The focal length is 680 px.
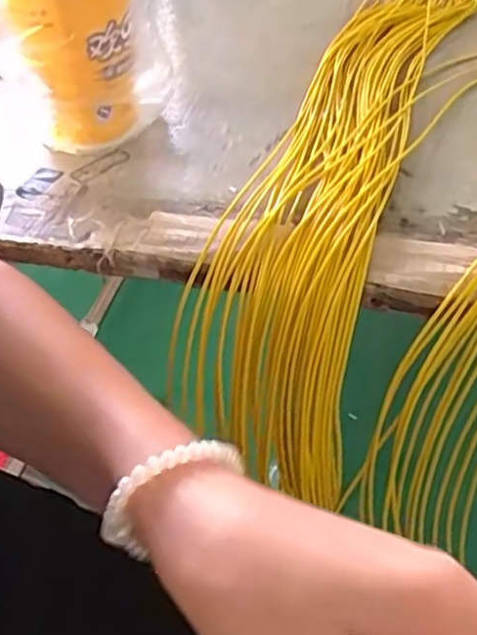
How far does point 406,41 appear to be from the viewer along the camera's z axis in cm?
51.6

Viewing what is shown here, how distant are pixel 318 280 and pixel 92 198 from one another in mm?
154

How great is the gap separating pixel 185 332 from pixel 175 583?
16.7 cm

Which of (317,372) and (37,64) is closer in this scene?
(317,372)

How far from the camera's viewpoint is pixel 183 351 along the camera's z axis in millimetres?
368

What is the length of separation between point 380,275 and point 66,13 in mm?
228

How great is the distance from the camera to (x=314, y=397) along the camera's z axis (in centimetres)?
34.8

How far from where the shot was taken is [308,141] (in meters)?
0.422

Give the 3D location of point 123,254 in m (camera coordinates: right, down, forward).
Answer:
(-0.062, -0.035, 0.361)

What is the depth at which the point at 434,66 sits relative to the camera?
493mm

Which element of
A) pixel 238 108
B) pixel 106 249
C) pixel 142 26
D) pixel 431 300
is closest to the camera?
pixel 431 300

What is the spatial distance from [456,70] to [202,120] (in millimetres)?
193

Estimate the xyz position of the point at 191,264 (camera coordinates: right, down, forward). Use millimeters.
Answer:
(-25, -29, 355)

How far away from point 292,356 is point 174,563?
0.147 meters

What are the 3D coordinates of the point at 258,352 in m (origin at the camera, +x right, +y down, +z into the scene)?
(0.010, 0.016, 0.350)

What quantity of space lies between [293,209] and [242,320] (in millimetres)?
71

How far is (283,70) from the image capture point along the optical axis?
50.6cm

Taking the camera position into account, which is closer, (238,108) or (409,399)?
(409,399)

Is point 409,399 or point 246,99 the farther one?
point 246,99

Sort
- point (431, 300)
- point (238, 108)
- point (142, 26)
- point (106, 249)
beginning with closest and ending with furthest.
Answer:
point (431, 300), point (106, 249), point (142, 26), point (238, 108)

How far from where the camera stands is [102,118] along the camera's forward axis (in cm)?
42.3

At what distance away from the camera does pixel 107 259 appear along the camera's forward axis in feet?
1.195

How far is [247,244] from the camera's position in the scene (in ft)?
1.156
